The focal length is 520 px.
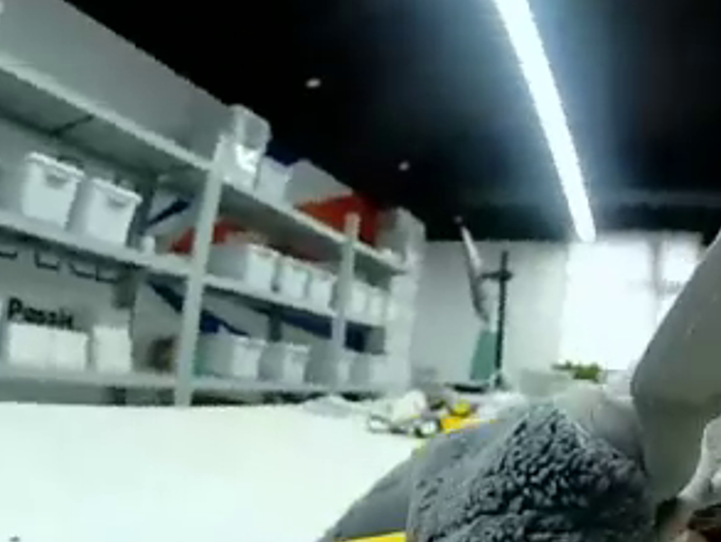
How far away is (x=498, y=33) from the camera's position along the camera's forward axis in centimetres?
277.9

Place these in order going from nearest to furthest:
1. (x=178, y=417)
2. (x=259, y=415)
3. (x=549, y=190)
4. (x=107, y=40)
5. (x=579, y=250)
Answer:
(x=178, y=417)
(x=259, y=415)
(x=107, y=40)
(x=549, y=190)
(x=579, y=250)

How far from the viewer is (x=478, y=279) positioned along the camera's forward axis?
2280mm

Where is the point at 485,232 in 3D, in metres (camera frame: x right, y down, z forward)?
(1.530, -0.477, 6.283)

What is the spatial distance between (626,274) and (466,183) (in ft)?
7.78

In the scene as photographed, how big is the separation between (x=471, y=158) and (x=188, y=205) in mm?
2516

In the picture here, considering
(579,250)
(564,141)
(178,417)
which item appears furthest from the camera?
(579,250)

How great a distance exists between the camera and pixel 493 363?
7.510 ft

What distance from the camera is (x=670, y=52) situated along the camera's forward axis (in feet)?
8.50

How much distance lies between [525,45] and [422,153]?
2108 millimetres

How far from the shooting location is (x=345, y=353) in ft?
14.10

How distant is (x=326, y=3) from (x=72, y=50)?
4.878 feet

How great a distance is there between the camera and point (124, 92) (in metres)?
2.86

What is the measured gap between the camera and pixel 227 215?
3.55 m

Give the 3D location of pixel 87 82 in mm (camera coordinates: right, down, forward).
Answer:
(-1620, -1076, 2590)

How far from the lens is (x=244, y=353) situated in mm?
3201

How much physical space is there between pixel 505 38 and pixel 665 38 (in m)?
0.97

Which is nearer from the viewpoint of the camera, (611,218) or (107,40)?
(107,40)

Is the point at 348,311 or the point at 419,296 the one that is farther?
the point at 419,296

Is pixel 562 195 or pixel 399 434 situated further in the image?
pixel 562 195

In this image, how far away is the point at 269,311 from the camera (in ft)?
13.55

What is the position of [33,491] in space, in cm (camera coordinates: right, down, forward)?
(-33.3, 20.2, 40.6)

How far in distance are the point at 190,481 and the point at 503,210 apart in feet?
17.95
